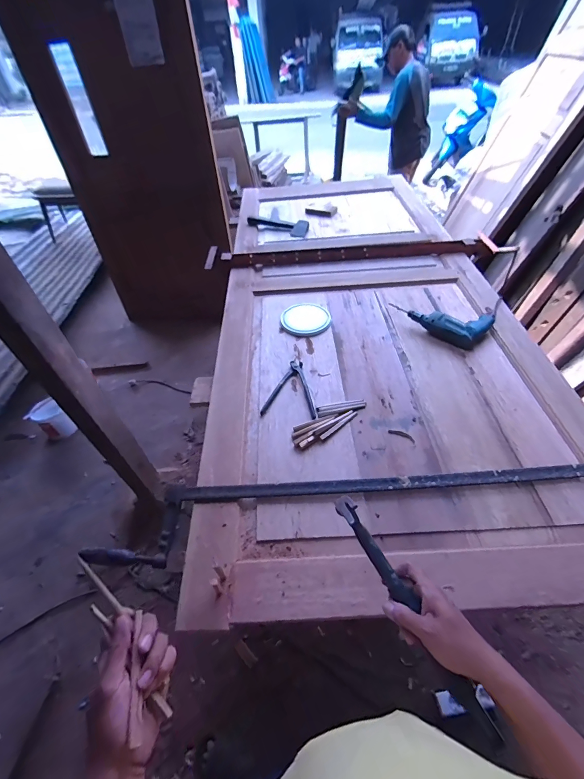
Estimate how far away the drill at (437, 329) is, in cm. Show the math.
Opposite edges: (390, 305), (495, 314)
Actual size ≈ 34.5 cm
Apparent size = √((495 - 390)² + (314 - 305)²) = 105 px
Focal length ≈ 340 px
Depth = focal length × actual size / apparent size = 340 × 34.5 / 105 = 111.7 cm
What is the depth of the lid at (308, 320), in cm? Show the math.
Opposite edges: (280, 320), (331, 320)
Actual size ≈ 17.8 cm
Apparent size = 331 - 280 = 51 px
Depth = focal length × actual size / apparent size = 340 × 17.8 / 51 = 118.7 cm
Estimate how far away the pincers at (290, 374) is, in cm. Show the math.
Opposite edges: (300, 360), (261, 416)
Actual size ≈ 19.6 cm
Apparent size = √((300 - 261)² + (416 - 360)²) = 68 px
Depth = focal length × actual size / apparent size = 340 × 19.6 / 68 = 98.0 cm
